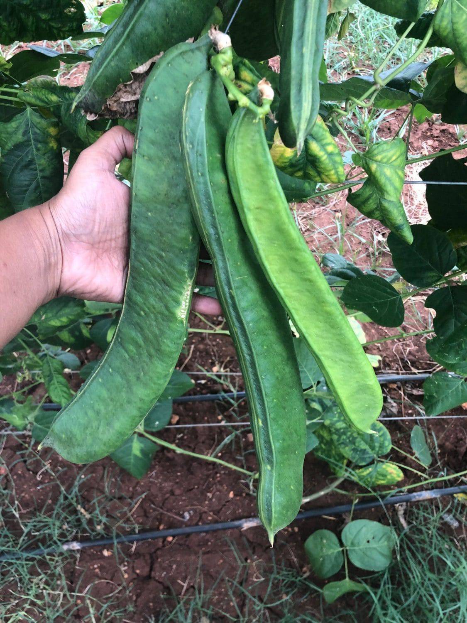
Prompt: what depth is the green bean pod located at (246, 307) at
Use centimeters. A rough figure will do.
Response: 47 centimetres.

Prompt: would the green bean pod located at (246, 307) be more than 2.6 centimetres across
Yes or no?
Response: Yes.

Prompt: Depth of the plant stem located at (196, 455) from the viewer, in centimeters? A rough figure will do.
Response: 80 centimetres.

